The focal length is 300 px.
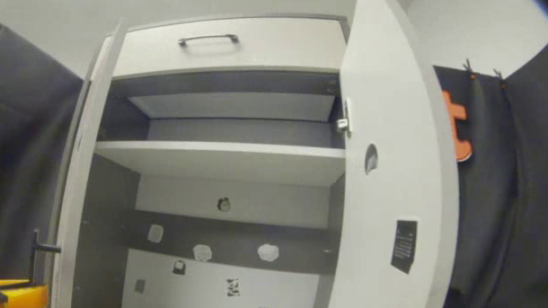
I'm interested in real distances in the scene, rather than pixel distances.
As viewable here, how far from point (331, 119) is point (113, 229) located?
1.908 feet

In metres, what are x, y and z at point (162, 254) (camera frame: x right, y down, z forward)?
(-0.270, 0.285, 0.633)

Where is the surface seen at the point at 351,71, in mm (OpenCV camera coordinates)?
(112, -126, 369)

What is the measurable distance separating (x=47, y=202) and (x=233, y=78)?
785 mm

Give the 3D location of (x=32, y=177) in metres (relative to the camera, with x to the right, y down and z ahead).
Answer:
(-0.773, 0.060, 0.692)

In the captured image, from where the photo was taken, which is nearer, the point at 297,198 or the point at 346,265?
the point at 346,265

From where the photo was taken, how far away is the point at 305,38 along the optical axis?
48.4 cm

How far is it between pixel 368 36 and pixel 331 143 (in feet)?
1.456

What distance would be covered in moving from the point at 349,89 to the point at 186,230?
0.521m

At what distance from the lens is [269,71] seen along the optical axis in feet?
1.547

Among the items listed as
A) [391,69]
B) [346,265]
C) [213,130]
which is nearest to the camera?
[391,69]

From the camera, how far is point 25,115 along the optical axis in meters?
0.699

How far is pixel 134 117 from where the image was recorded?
66.2 cm

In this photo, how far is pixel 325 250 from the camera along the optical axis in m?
0.596

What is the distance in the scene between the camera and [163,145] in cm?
43.1

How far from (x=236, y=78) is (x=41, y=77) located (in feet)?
2.724

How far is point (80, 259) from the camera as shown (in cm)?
42.4

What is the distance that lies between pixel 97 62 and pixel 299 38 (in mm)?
415

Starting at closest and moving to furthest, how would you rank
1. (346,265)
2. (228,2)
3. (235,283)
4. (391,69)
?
(391,69), (346,265), (235,283), (228,2)

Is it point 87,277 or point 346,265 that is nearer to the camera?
point 346,265

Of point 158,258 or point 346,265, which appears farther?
point 158,258

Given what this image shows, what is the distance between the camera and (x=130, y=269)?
2.029 feet

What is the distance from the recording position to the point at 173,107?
2.190 feet
